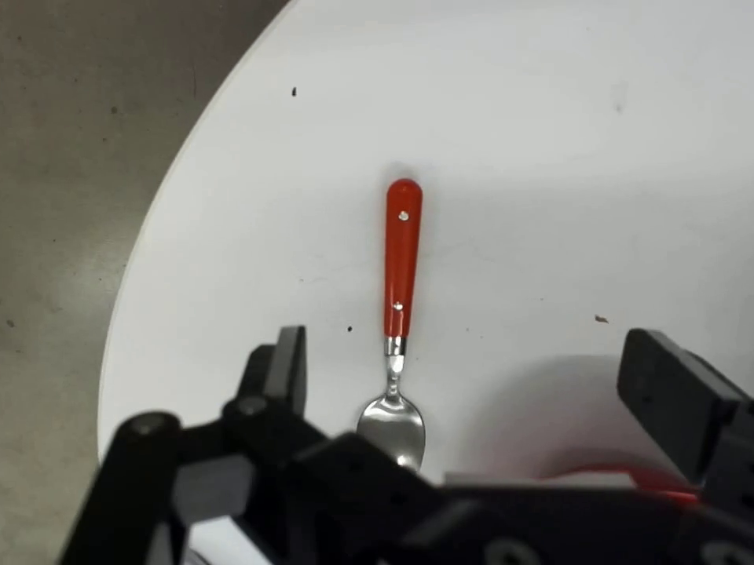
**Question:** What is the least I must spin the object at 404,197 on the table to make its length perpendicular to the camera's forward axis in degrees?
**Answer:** 90

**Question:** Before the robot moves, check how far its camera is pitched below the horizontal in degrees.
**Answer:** 65

